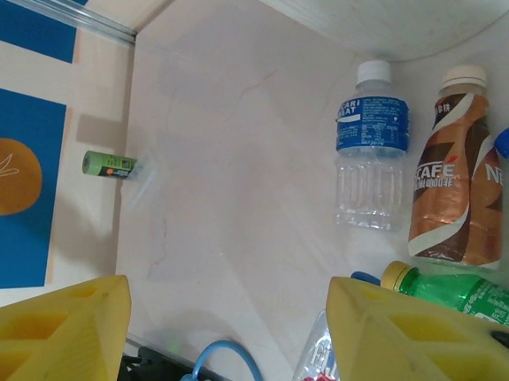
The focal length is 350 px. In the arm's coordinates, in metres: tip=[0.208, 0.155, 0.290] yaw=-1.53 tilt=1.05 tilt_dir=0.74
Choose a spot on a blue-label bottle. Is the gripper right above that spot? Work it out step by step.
Blue-label bottle: pixel (371, 160)
Where the gripper would land: (481, 275)
Error right in the picture: about -0.062 m
Error up in the picture: about 0.096 m
Picture right, in the arm's axes = (cos(yaw), sin(yaw)) = (cos(-1.53), sin(-1.53)) = (0.041, -0.999)
Picture up, in the arm's axes = (-sin(yaw), cos(yaw)) = (0.999, 0.041)
Move = error right * picture right + error up * picture up = -0.062 * (0.041, -0.999) + 0.096 * (0.999, 0.041) = (0.093, 0.066) m
Goal = tip + move = (0.208, 0.155) + (0.093, 0.066) = (0.301, 0.221) m
Length of the move = sqrt(0.093^2 + 0.066^2) = 0.114 m
Lined up (within 0.02 m)? 0.114 >= 0.02, so no
